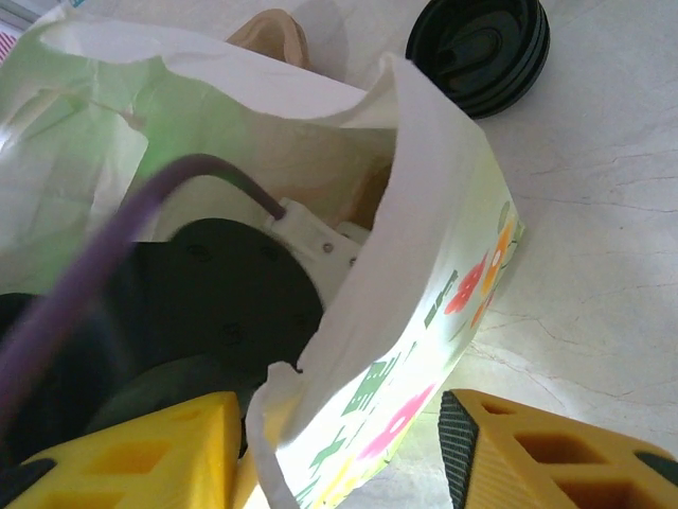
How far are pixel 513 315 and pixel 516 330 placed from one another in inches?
0.40

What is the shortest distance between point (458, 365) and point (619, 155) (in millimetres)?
174

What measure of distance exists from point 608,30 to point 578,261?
0.502ft

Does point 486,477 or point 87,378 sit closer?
point 486,477

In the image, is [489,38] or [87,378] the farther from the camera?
[489,38]

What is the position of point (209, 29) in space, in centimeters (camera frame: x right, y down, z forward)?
(-15.0, -27.3, 49.7)

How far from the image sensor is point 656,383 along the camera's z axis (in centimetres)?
24.1

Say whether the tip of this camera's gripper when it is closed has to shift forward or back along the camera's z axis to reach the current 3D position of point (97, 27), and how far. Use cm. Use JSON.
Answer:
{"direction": "forward", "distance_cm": 2.8}

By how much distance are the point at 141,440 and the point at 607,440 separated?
0.077 meters

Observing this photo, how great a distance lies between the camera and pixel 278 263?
144 millimetres

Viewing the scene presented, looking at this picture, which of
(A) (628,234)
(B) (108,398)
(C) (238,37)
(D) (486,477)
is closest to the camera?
(D) (486,477)

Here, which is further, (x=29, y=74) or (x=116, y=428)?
(x=29, y=74)

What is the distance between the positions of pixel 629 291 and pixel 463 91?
165 millimetres

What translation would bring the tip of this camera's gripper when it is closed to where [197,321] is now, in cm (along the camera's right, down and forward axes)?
(-3.7, -1.8, 1.6)

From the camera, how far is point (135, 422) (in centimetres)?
7.5

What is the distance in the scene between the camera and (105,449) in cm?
6.7

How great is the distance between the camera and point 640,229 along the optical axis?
25.2 centimetres

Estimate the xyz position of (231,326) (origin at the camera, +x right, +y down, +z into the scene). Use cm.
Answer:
(-2.8, 1.9, 11.6)

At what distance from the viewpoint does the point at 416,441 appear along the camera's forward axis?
31.4 cm

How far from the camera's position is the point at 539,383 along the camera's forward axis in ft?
0.896

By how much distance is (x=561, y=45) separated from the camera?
28.5 centimetres

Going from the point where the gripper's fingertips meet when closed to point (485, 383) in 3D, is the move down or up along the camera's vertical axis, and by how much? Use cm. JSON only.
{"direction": "down", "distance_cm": 5.5}

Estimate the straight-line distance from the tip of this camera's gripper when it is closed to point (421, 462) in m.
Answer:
0.257

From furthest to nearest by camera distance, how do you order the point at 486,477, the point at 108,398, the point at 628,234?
the point at 628,234
the point at 108,398
the point at 486,477

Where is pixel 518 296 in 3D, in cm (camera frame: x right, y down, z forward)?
(12.7, 2.8, 28.5)

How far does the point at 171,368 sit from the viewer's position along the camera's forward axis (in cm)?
9.9

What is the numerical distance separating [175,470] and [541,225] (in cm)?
28.0
